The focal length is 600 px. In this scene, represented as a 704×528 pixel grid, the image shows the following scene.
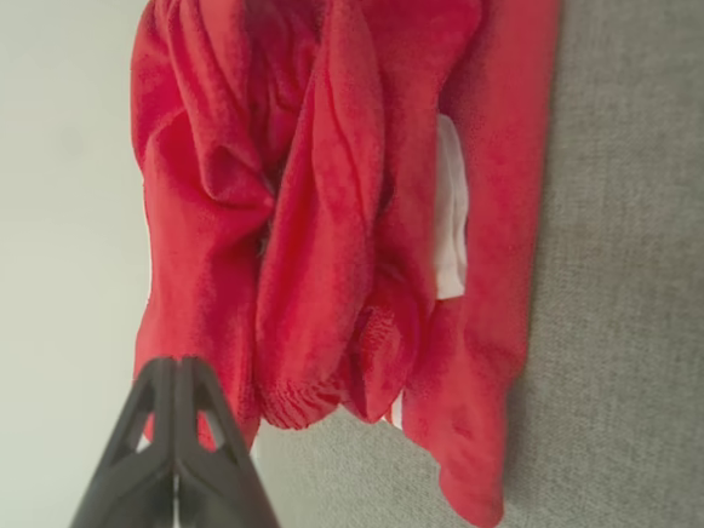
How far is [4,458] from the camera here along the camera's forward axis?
0.539 metres

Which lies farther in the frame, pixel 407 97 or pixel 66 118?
pixel 66 118

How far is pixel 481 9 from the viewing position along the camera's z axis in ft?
0.703

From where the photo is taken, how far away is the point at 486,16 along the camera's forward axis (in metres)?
0.214

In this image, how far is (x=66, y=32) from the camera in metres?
0.486

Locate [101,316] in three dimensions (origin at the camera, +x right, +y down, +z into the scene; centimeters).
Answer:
(-24.7, 5.2, 55.3)

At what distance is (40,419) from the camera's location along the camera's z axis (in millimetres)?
548

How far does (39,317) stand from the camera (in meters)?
0.526

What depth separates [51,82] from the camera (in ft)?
1.606

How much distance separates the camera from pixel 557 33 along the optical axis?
0.664 ft

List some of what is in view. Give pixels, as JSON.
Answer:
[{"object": "garment", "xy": [307, 193]}]

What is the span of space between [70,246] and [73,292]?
0.152 feet

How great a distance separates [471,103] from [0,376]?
1.683 ft

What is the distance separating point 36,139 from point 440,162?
1.380 ft

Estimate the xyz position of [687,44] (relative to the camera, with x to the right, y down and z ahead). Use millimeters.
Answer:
(78, -52, 169)
